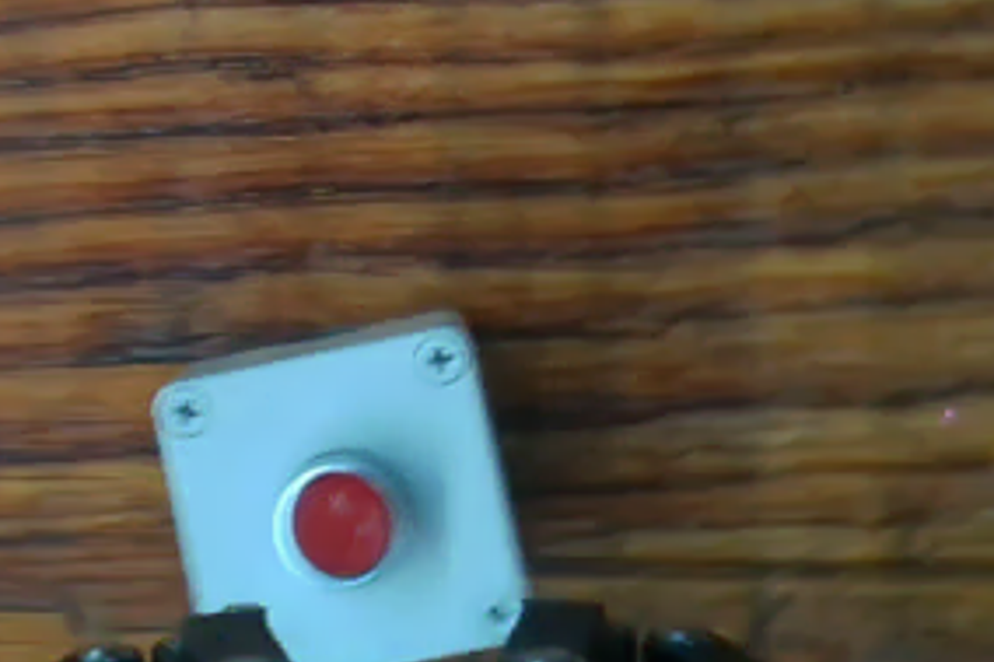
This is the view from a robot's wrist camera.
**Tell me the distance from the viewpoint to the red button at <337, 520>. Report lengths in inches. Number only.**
13.2

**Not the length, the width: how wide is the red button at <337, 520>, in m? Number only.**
0.022

